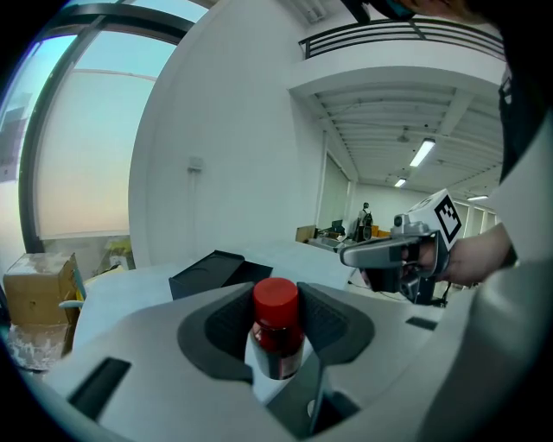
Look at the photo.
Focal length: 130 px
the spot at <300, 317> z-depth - 10cm
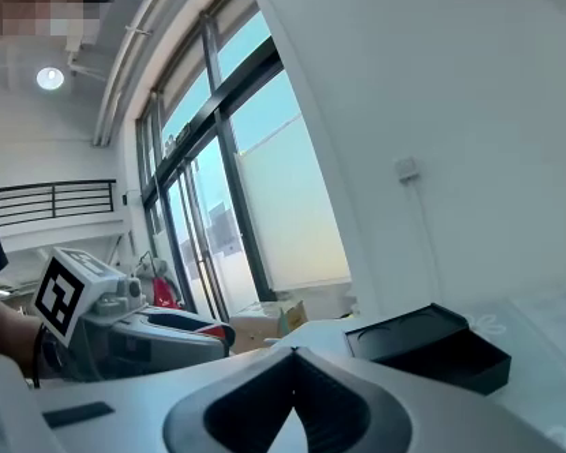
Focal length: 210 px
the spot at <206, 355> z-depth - 15cm
